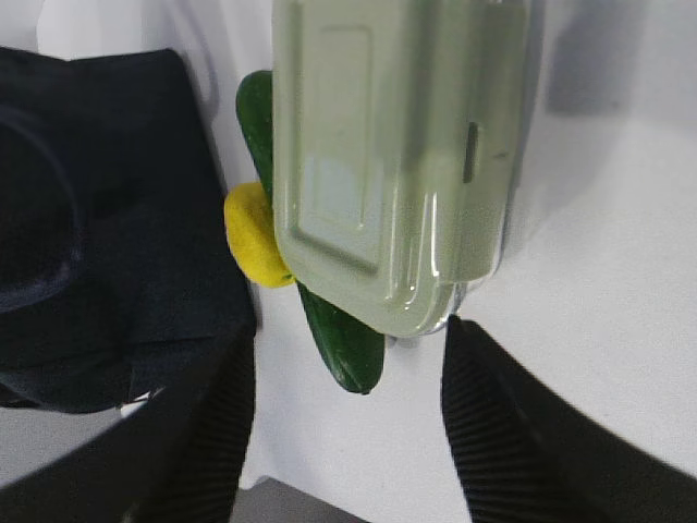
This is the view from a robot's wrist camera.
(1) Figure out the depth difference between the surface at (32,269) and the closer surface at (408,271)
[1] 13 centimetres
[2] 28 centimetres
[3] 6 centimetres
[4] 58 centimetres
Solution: [1]
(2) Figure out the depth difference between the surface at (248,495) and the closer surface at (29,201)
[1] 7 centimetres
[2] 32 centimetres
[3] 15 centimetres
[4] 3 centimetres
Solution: [3]
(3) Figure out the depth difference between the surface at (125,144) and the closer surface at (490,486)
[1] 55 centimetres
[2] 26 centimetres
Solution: [2]
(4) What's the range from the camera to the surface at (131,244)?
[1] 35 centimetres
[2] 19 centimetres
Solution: [1]
